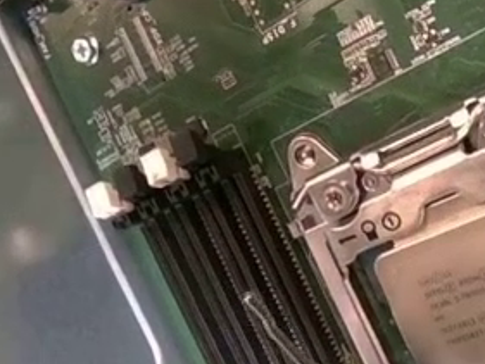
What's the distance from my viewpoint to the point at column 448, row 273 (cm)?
14.4 cm
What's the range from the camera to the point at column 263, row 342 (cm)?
17.9 cm
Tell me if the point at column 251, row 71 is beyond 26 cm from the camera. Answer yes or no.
no
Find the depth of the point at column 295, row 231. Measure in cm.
16.3 cm
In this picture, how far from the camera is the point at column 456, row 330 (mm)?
145 mm
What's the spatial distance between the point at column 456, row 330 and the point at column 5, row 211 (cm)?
11.2 cm
